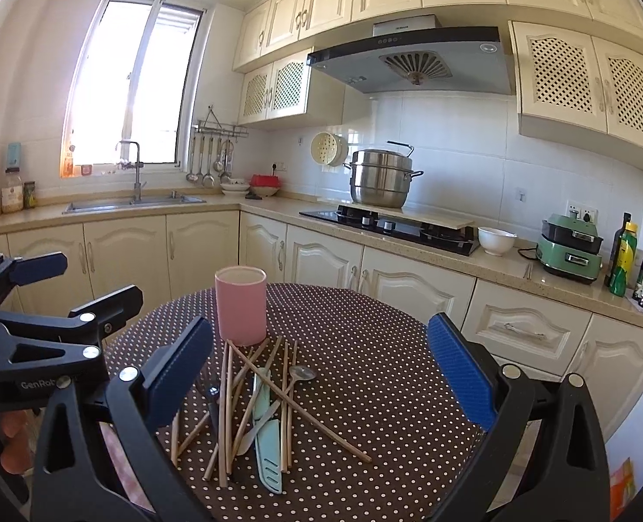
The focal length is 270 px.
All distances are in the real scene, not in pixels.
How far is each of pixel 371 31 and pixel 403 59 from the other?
276 mm

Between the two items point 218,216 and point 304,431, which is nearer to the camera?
point 304,431

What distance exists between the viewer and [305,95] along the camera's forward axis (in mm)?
1320

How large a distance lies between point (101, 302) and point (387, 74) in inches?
56.45

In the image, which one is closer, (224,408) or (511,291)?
(224,408)

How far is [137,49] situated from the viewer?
41.84 inches

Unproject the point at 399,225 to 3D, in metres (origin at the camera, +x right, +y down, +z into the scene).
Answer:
(0.327, -0.148, 1.087)

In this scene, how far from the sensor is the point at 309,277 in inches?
45.49

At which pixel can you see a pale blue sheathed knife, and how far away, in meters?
(267, 447), 0.228 meters

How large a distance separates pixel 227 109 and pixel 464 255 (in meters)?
1.860

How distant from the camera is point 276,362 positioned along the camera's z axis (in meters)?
0.377

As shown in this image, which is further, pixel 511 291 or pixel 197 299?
pixel 511 291

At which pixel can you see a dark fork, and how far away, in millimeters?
(211, 397), 277 millimeters

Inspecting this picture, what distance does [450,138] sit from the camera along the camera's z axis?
114.0 centimetres

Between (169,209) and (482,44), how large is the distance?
148.8 centimetres

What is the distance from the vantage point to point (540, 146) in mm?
836

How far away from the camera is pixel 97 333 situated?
3.33 inches

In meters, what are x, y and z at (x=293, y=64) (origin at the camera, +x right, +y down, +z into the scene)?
(-0.172, -1.208, 1.332)

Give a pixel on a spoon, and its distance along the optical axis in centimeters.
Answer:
(302, 373), 35.2 centimeters

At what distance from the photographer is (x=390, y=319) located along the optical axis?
0.532 meters
